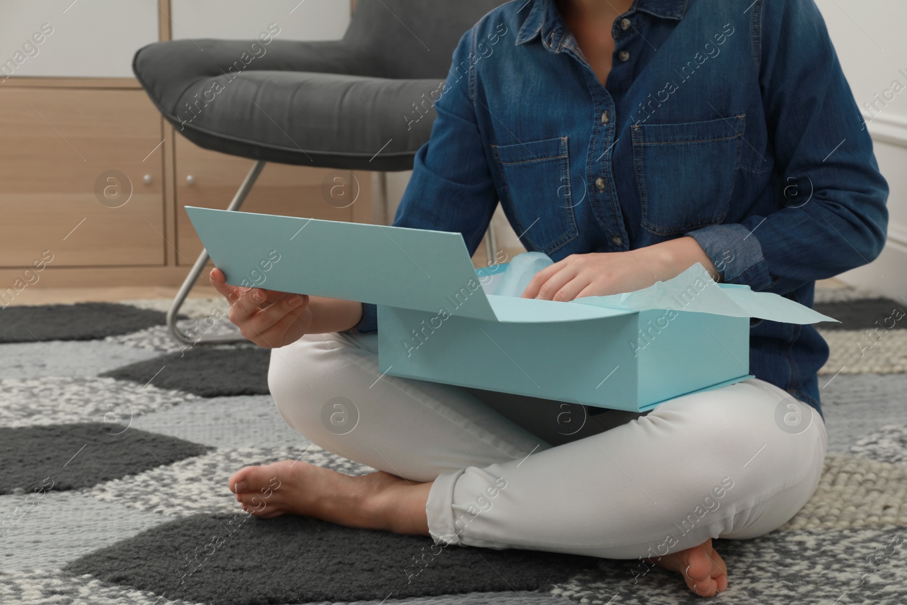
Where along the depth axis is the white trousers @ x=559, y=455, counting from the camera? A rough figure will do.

1.5 m, roughly.

